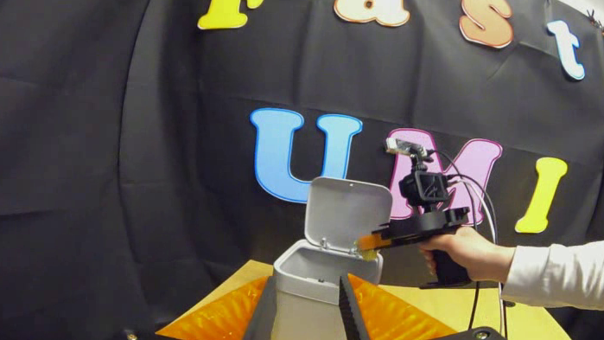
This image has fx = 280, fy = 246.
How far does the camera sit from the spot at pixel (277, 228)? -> 87.5 cm
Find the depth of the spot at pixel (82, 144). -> 60.4 cm
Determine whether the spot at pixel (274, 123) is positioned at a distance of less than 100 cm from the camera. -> yep
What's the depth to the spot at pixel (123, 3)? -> 60.1 cm
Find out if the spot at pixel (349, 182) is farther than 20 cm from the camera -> yep
